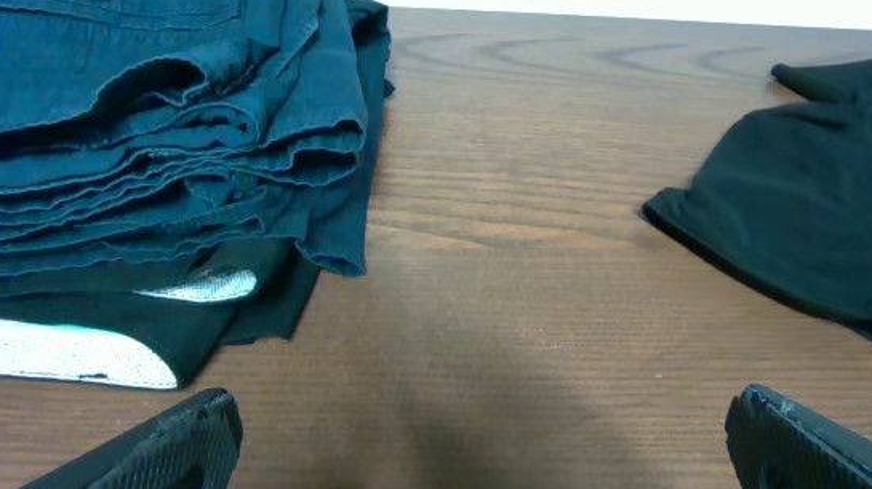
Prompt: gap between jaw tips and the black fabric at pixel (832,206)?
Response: 13 inches

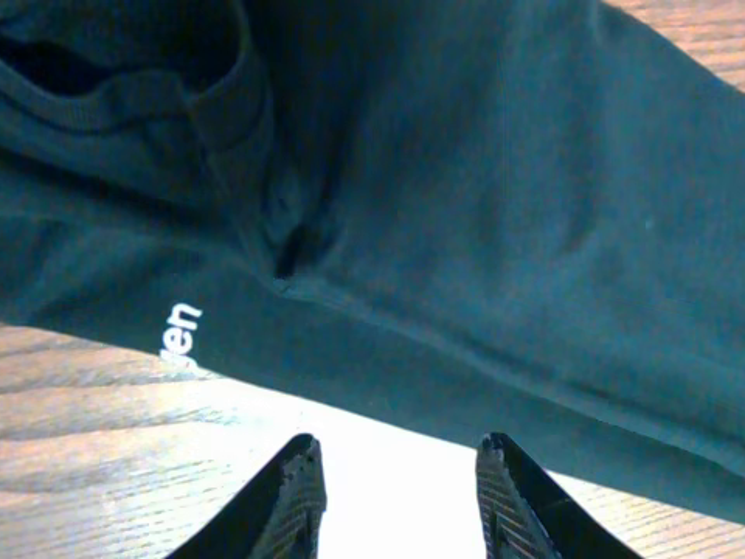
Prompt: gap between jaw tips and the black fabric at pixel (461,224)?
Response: 4 inches

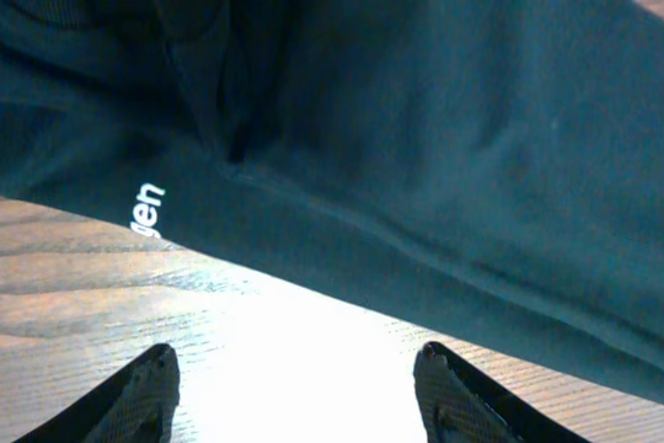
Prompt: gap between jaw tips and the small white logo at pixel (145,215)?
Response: 4 inches

